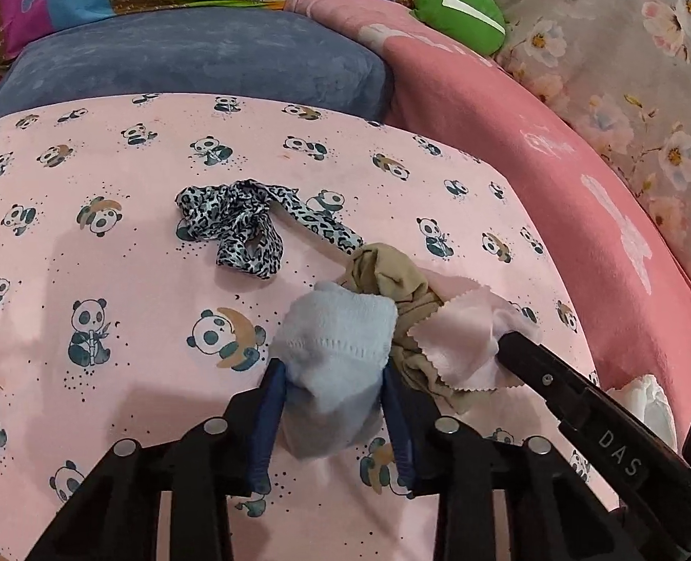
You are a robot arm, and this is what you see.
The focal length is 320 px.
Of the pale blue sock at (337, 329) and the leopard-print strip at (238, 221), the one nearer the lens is the pale blue sock.
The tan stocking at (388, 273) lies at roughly 0.128 m from the camera.
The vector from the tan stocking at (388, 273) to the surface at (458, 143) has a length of 0.430 m.
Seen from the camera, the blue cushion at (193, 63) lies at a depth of 0.308 m.
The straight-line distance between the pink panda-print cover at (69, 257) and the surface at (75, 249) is 0.006 m.
